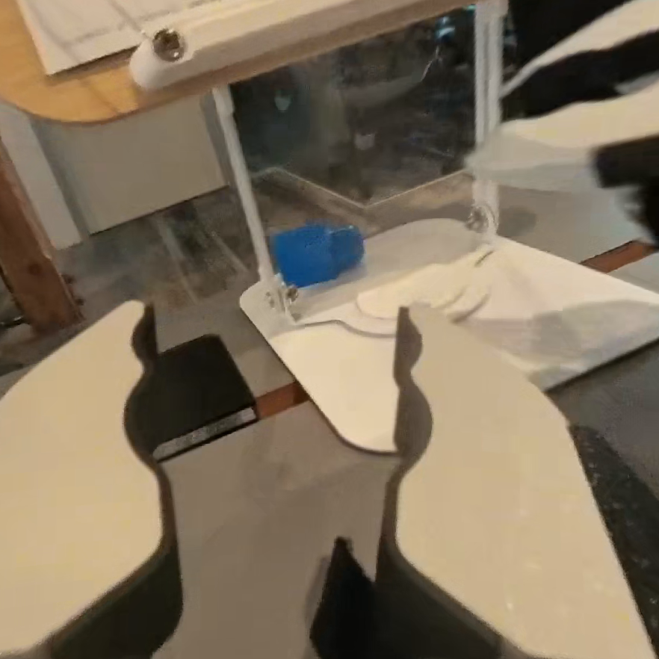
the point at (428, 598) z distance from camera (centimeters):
6.9
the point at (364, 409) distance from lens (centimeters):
27.6
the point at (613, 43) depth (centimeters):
21.3
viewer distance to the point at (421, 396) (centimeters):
10.0
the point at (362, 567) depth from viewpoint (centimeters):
20.4
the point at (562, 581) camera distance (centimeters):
7.1
